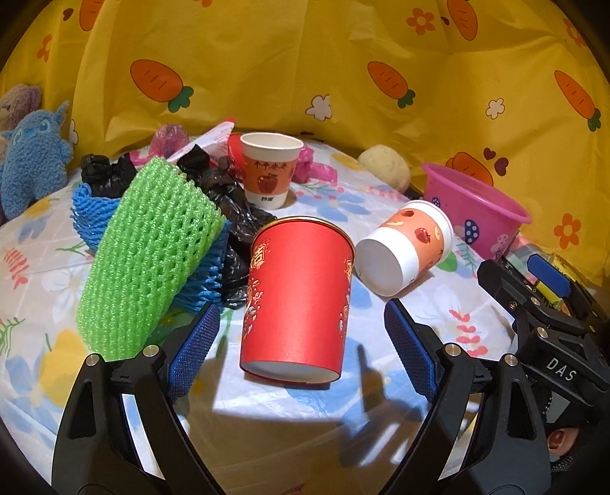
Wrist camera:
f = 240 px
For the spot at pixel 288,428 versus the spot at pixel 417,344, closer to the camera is the spot at pixel 417,344.
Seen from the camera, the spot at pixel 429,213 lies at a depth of 18.8 centimeters.
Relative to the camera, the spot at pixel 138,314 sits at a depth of 10.0 centimeters.
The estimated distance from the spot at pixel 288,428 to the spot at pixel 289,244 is 10.7 centimeters.
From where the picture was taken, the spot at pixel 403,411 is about 11.1 centimeters away.
